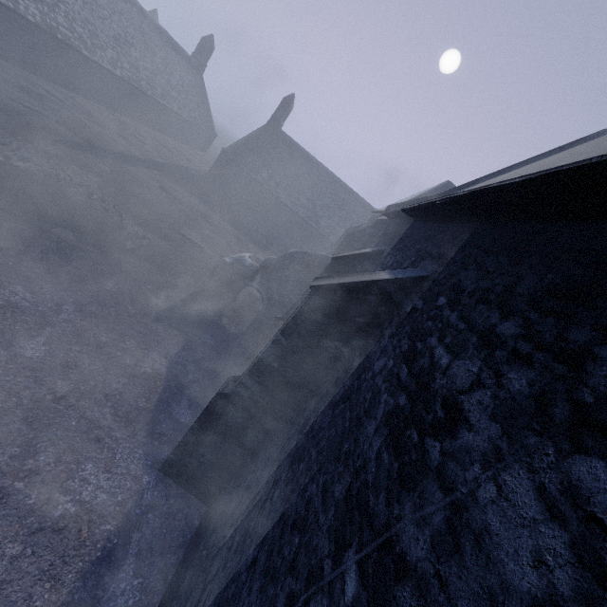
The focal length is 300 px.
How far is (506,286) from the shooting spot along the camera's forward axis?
247 centimetres

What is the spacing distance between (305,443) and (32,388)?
17.5 ft

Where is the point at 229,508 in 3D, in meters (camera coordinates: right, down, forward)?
(-1.13, 3.14, 4.65)

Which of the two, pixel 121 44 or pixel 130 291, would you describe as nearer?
pixel 130 291

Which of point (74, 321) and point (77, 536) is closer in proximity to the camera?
point (77, 536)

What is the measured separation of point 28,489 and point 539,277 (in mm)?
6896

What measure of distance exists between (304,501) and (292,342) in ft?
7.39

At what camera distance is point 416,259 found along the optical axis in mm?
5203

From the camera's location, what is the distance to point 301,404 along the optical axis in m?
5.04

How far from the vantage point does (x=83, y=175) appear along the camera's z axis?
13.8 m

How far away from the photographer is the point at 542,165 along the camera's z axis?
7824 millimetres

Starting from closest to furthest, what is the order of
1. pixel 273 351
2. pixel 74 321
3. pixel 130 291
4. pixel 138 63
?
pixel 273 351 → pixel 74 321 → pixel 130 291 → pixel 138 63

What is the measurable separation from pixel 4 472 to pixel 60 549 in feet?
4.61

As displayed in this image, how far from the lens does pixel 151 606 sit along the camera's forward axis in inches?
172

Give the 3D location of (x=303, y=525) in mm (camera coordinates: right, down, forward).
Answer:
(4, 1922, 2623)

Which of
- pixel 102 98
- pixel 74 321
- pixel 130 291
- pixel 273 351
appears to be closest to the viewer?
pixel 273 351

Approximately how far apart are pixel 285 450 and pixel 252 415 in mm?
1135

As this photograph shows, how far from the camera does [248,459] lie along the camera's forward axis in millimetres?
5516

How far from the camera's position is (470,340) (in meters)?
2.40

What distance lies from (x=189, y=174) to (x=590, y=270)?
3096 cm

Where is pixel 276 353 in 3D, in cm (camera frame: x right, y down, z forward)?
(-43, 79, 484)

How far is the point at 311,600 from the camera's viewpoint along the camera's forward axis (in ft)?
6.45

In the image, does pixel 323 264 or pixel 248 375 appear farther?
pixel 323 264
